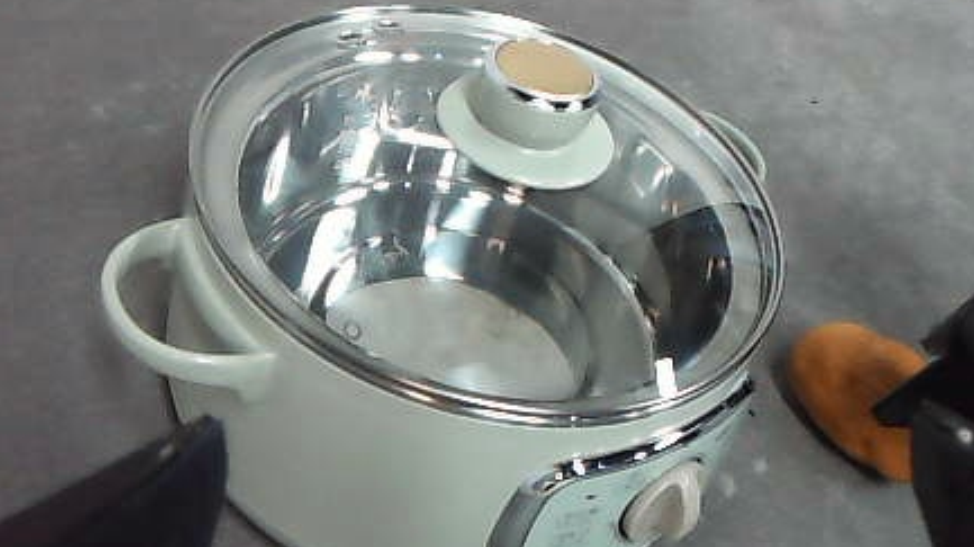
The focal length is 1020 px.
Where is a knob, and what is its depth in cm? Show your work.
Pixel: (666, 507)
Opposite edges: (630, 501), (700, 501)
Size in the image = 700 - 630 = 70 px
True size: about 2.6 cm
Depth = focal length * true size / size in the image = 1020 * 2.6 / 70 = 37.9 cm
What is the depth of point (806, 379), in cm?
55.1
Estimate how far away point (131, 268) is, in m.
0.35
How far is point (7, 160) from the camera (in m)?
0.54
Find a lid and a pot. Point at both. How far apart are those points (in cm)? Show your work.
Lid: at (531, 271), depth: about 53.1 cm
Pot: at (475, 268), depth: about 53.9 cm
Gap across the image: about 3.0 cm
Depth gap = 53.9 - 53.1 = 0.8 cm
Total distance = sqrt(gap across the image^2 + depth gap^2) = sqrt(3.0^2 + 0.8^2) = 3.1 cm
